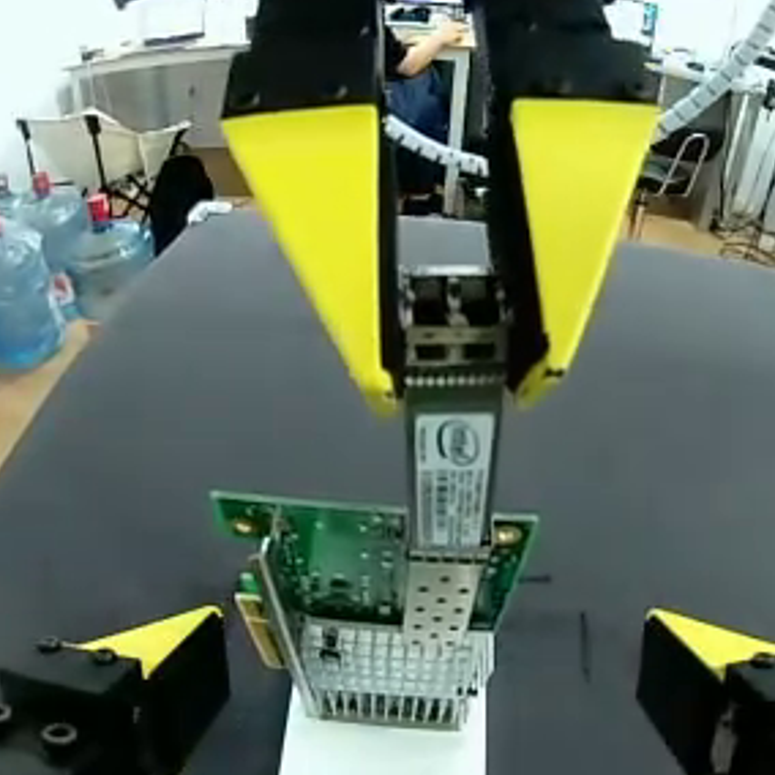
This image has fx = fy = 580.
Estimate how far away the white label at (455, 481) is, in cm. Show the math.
Actual size ≈ 1.1 cm
Edges: (416, 481), (487, 481)
Size in pixels = 487 - 416 = 71 px
Distance from the camera = focal length * actual size / size in pixels = 580 * 1.1 / 71 = 9.0 cm
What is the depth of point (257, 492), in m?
0.295
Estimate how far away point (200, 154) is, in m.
2.722
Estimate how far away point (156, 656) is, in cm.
7.8
